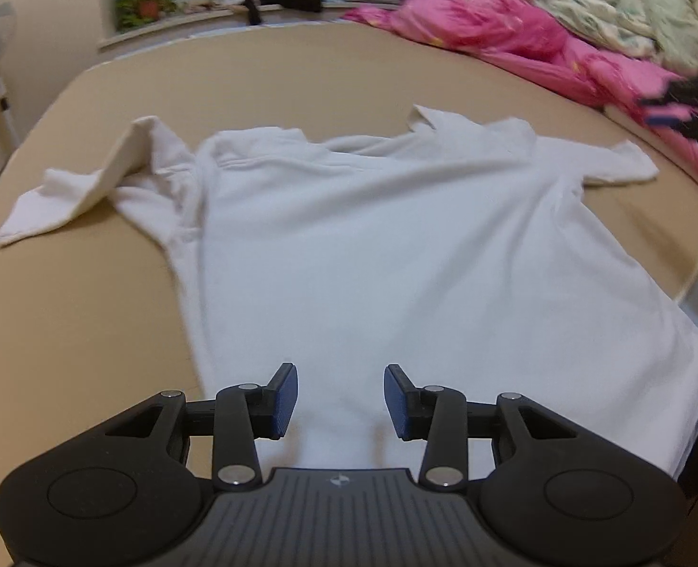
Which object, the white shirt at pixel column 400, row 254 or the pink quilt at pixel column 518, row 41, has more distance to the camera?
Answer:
The pink quilt is the farther one.
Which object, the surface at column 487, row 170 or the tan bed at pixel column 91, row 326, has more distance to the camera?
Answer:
The surface at column 487, row 170 is the farther one.
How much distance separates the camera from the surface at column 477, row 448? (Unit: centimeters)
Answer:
17.6 centimeters.
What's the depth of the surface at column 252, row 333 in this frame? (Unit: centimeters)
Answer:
I'd estimate 22.2 centimeters.
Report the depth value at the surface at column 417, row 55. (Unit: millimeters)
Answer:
Depth: 855 millimeters.
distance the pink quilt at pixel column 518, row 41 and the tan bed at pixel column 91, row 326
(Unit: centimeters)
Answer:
My estimate is 127.4 centimeters.
